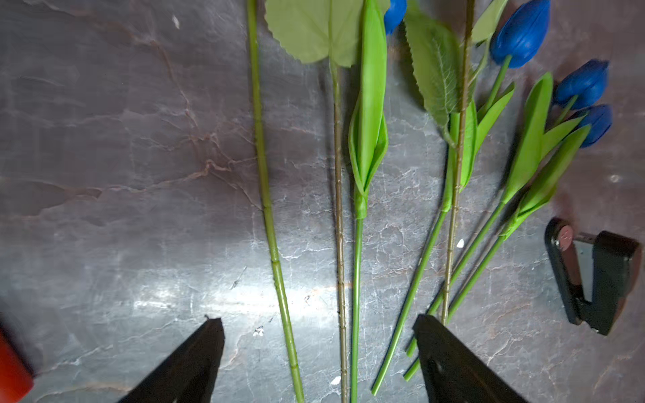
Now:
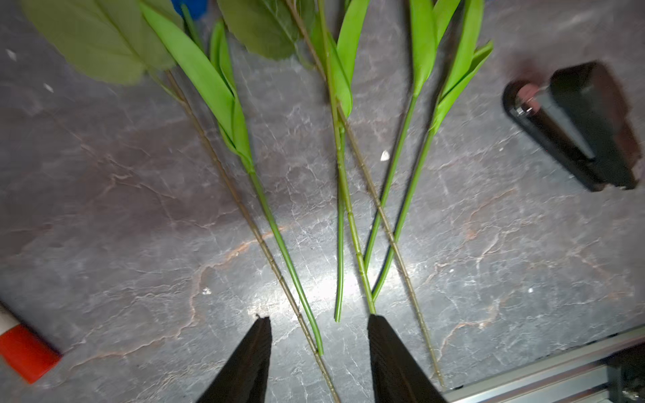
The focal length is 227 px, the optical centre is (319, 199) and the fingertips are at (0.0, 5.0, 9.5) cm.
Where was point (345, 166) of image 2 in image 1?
[434, 241]
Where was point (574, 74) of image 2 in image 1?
[622, 243]
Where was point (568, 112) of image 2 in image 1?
[596, 264]
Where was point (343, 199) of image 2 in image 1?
[420, 272]
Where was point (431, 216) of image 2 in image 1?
[473, 310]
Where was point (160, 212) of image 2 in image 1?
[245, 225]
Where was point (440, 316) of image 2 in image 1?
out of view
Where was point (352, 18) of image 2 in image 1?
[491, 115]
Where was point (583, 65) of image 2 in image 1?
[629, 239]
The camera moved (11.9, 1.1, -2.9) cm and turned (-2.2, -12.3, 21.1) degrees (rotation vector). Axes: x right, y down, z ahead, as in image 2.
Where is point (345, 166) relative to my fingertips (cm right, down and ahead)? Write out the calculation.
Match in image 1: (434, 241)
Lens distortion: small
Without the rotation = (434, 241) rotated by (2.2, 12.3, -21.1) degrees = (510, 177)
Shift in x = 510 − 345 = 165 px
Pixels from centre = 510 − 319 = 191 px
Depth = (focal length × move right − pixels from centre × move ahead) / shift = (227 × 11.9 − 191 × (-2.9)) / 165 = (2701.3 − (-553.9)) / 165 = 3255.2 / 165 = 19.7 cm
Right of the camera ≈ 2.2 cm
Down from the camera ≈ -2.7 cm
Offset = (right, down, depth) − fingertips = (2.2, -2.7, 19.7) − (0.0, 5.0, 9.5) = (2.2, -7.7, 10.2) cm
If I closed now, would that point be between the fingertips? no
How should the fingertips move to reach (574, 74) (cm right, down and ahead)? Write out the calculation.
Match in image 1: (622, 243)
Lens distortion: small
Without the rotation = (622, 243) rotated by (2.2, 12.3, -21.1) degrees = (809, 78)
Shift in x = 809 − 574 = 235 px
Pixels from centre = 809 − 319 = 490 px
Depth = (focal length × move right − pixels from centre × move ahead) / shift = (227 × 11.9 − 490 × (-2.9)) / 235 = (2701.3 − (-1421)) / 235 = 4122.3 / 235 = 17.5 cm
Right of the camera ≈ 19.8 cm
Down from the camera ≈ -9.1 cm
Offset = (right, down, depth) − fingertips = (19.8, -9.1, 17.5) − (0.0, 5.0, 9.5) = (19.8, -14.1, 8.0) cm
If I closed now, would that point be between the fingertips? no
